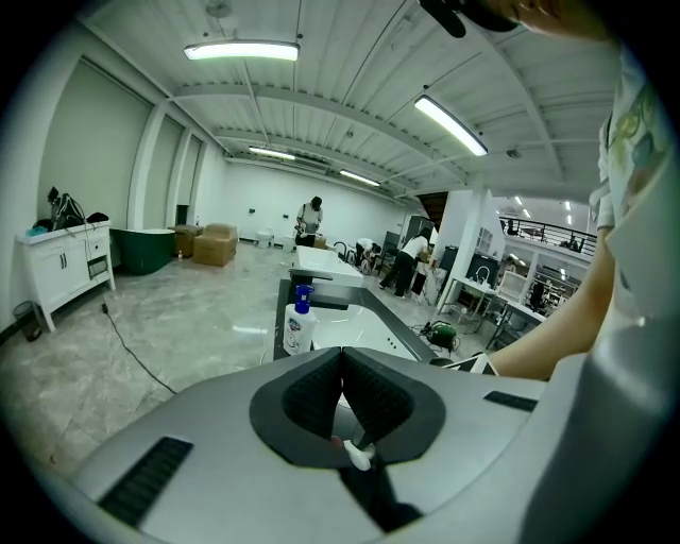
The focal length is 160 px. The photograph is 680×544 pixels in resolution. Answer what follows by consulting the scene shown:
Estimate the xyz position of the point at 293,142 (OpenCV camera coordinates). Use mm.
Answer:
(-1200, -3294, 3398)

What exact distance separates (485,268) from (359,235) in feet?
12.260

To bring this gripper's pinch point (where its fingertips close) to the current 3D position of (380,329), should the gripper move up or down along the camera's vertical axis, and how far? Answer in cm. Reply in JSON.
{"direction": "down", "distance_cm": 18.3}

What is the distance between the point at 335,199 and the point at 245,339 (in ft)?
15.957

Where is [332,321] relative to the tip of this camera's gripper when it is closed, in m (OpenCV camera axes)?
(-0.043, 0.158, 0.540)

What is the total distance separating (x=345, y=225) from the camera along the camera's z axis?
522.7 centimetres

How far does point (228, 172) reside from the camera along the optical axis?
420.1 cm

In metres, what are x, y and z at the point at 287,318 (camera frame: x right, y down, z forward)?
(-0.112, 0.101, 0.323)

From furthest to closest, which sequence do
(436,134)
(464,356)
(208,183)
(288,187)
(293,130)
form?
1. (288,187)
2. (208,183)
3. (293,130)
4. (436,134)
5. (464,356)

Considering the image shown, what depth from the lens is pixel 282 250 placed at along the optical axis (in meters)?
5.070

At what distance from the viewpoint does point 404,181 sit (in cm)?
425.9

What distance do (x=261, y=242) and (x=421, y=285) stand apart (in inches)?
185.36

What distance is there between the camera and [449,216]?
3.479 meters

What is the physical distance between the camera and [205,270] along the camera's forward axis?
2.335m

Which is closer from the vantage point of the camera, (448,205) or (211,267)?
(211,267)

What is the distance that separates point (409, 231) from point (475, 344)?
3785 millimetres

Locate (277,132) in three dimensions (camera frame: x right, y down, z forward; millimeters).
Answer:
(-1523, -3377, 3037)

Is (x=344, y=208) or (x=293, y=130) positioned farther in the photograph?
(x=344, y=208)

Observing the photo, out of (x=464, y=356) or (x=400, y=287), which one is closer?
(x=464, y=356)

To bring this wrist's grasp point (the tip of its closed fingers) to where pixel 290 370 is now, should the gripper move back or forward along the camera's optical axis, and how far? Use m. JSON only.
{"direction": "back", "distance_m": 0.039}

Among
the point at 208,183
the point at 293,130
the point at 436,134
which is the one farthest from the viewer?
the point at 208,183

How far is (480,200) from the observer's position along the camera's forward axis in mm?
2562

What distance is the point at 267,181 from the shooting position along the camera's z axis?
15.207 ft

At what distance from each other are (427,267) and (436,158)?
2293 mm

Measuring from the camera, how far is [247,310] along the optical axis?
1.742 m

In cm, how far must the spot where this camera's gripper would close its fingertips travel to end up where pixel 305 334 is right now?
23.2

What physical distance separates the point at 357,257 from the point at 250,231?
3673 mm
